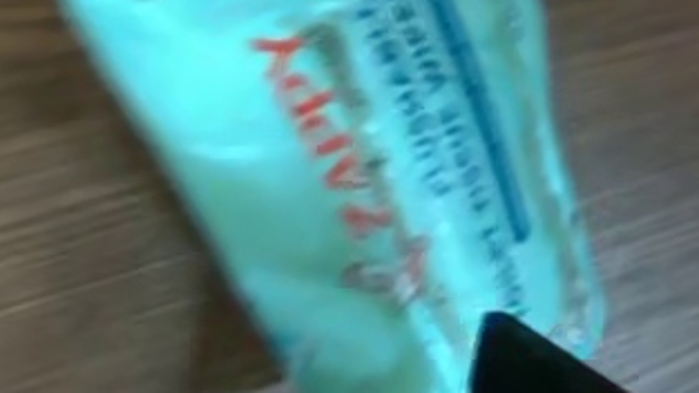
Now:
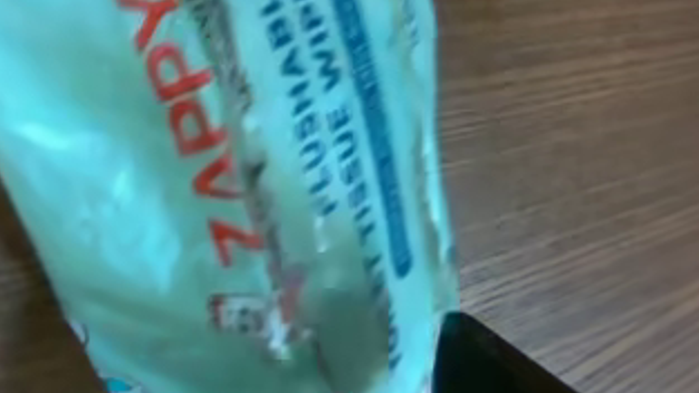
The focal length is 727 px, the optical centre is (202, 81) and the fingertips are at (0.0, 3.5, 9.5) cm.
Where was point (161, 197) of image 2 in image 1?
[301, 191]
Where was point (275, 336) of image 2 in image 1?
[404, 295]
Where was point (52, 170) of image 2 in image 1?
[216, 178]
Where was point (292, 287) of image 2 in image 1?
[416, 255]
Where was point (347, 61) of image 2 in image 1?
[451, 66]
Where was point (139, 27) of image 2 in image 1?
[273, 64]
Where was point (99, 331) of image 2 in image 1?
[264, 296]
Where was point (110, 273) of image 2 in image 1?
[266, 251]
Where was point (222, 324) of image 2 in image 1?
[360, 287]
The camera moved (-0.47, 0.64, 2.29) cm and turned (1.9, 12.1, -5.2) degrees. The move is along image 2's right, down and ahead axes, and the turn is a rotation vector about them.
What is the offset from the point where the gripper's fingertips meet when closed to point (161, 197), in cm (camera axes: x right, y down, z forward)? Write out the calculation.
Same point in image 1: (301, 191)
Lens distortion: small
Corrected for the turn = (301, 191) rotated by (-1.9, -12.1, 5.2) degrees = (136, 217)
Disparity in x = 136 - 161 = -25 px
Pixels from centre = 136 - 202 = -66 px
Depth = (focal length * move right - pixels from centre * move ahead) / disparity = (727 * (-0.47) - (-66) * 2.29) / (-25) = (-341.69 - (-151.14)) / (-25) = -190.55 / (-25) = 7.6 cm
Right of the camera = (x - centre x) * depth / focal length = (161 - 202) * 7.6 / 727 = -0.4 cm
Down from the camera = (y - centre y) * depth / focal length = (197 - 81) * 7.6 / 727 = 1.2 cm
From the fingertips = (right, down, depth) - fingertips = (-0.4, 1.2, 7.6) - (0.0, 3.5, 9.5) = (-0.4, -2.3, -1.9) cm
Between the fingers? no
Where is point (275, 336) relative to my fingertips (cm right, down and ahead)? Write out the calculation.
Same point in image 1: (404, 295)
Lens distortion: small
Corrected for the turn = (404, 295) rotated by (-1.9, -12.1, 5.2) degrees = (226, 324)
Disparity in x = 226 - 275 = -49 px
Pixels from centre = 226 - 202 = 24 px
Depth = (focal length * move right - pixels from centre * move ahead) / disparity = (727 * (-0.47) - 24 * 2.29) / (-49) = (-341.69 - 54.96) / (-49) = -396.65 / (-49) = 8.1 cm
Right of the camera = (x - centre x) * depth / focal length = (275 - 202) * 8.1 / 727 = 0.8 cm
Down from the camera = (y - centre y) * depth / focal length = (336 - 81) * 8.1 / 727 = 2.8 cm
From the fingertips = (right, down, depth) - fingertips = (0.8, 2.8, 8.1) - (0.0, 3.5, 9.5) = (0.8, -0.7, -1.4) cm
Between the fingers? maybe
